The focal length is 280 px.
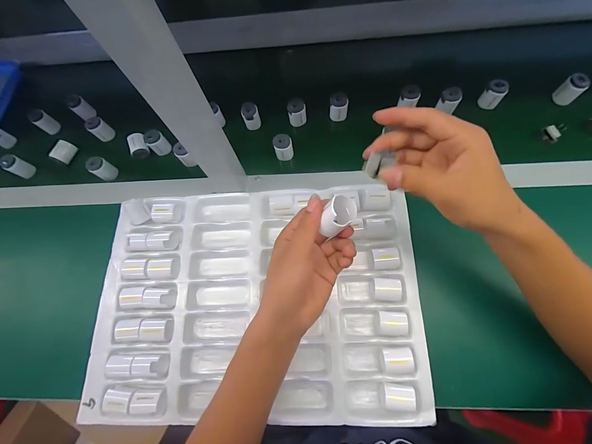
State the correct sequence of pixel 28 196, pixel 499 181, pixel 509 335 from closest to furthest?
pixel 499 181, pixel 509 335, pixel 28 196

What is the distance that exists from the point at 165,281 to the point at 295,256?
24.8 cm

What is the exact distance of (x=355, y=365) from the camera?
1.208ft

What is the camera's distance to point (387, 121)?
0.25 metres

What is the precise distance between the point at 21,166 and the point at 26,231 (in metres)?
0.12

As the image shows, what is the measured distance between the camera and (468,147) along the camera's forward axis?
9.26 inches

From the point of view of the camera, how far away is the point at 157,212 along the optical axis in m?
0.44

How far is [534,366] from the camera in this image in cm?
38.3

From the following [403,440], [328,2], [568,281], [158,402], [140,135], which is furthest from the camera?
[328,2]

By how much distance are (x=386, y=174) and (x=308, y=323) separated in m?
0.17

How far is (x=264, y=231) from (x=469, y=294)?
34.0 centimetres

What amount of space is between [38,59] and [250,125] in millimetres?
521

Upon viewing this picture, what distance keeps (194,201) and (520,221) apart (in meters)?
0.41

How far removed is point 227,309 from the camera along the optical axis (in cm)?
39.6

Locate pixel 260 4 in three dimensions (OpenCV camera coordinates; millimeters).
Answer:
(-107, -653, 838)

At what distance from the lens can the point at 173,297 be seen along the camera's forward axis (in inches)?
15.77

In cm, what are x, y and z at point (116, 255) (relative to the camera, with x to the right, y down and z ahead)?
(-28.1, 5.3, 43.9)

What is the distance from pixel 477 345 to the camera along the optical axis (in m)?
0.43

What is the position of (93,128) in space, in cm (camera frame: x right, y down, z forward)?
(-36.5, -16.8, 50.3)

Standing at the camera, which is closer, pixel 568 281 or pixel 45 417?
pixel 568 281

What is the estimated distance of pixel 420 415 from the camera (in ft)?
1.09

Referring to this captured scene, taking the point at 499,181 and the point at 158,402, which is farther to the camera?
the point at 158,402

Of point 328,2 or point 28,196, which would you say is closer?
point 28,196
